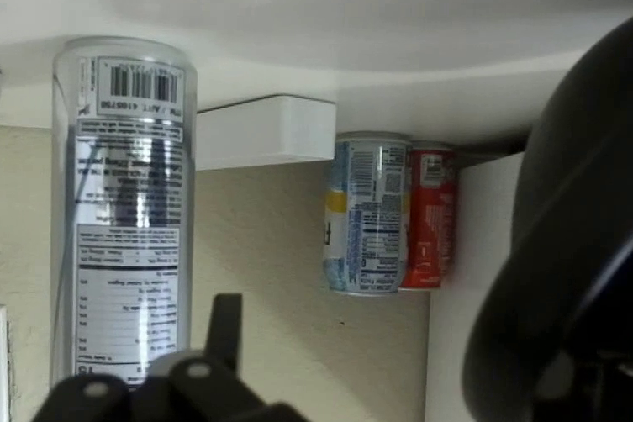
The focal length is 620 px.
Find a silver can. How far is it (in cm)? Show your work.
Pixel: (125, 78)
Opposite edges: (52, 210), (190, 212)
Apparent size = sqrt((190 - 52)^2 + (212 - 210)^2) = 138 px
Real size ≈ 5.2 cm
Distance = focal length * real size / apparent size = 620 * 5.2 / 138 = 23.4 cm
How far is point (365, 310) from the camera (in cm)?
58.5
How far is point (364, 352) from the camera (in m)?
0.59
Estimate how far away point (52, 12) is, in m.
0.20
